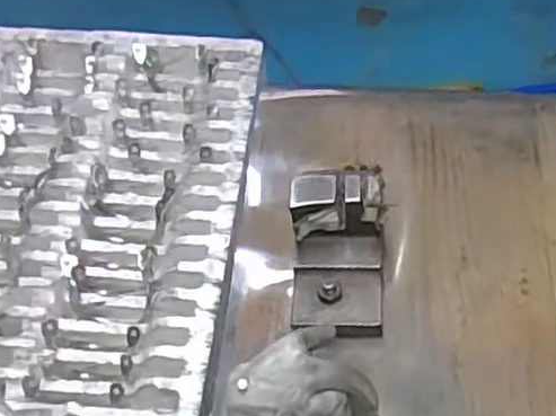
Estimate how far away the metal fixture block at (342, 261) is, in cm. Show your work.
Edges: (339, 168), (338, 335)
True size ≈ 11.4 cm
Size in the image = √((339 − 338)² + (335 − 168)²) = 167 px
Focal length ≈ 720 px
Depth = focal length × true size / size in the image = 720 × 11.4 / 167 = 49.1 cm
